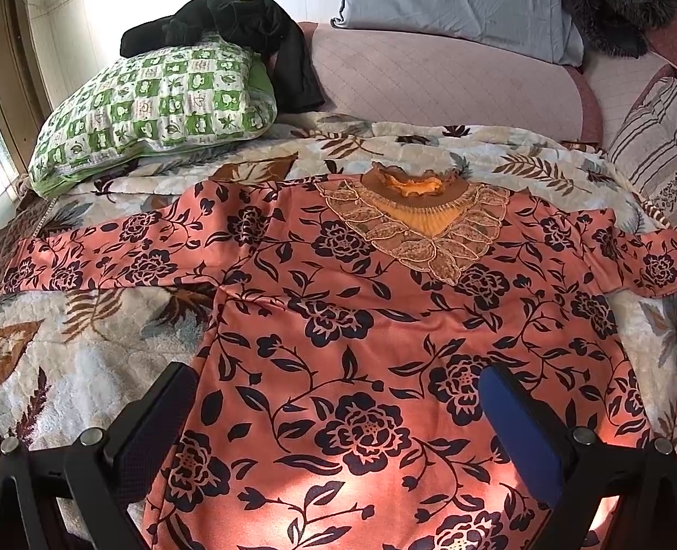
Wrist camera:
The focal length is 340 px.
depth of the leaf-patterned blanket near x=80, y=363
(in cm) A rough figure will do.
26
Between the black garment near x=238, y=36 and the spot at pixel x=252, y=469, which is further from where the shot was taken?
black garment near x=238, y=36
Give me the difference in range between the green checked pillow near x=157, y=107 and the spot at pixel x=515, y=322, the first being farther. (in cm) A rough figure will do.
12
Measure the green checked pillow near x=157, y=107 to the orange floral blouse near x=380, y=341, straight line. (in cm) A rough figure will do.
49
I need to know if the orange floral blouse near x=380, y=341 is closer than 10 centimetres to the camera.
No.
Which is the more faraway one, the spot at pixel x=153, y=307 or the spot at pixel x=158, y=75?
spot at pixel x=158, y=75
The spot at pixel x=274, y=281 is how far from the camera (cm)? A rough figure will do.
35
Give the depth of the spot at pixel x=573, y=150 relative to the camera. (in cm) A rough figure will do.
57
